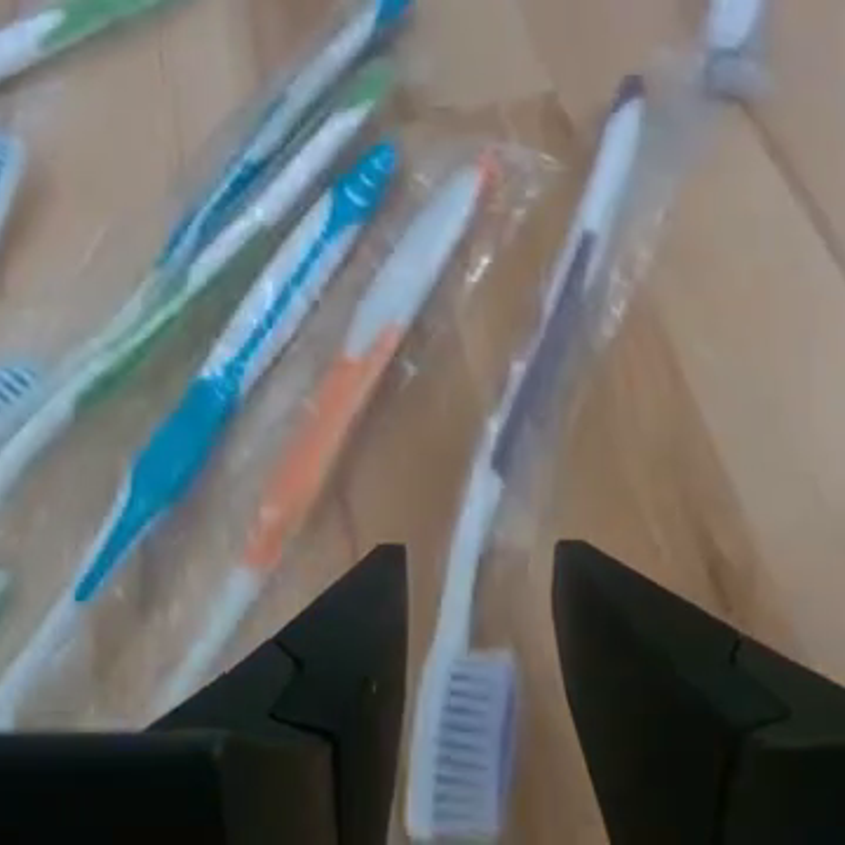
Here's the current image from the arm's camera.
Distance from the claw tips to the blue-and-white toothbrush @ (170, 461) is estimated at 82 mm.
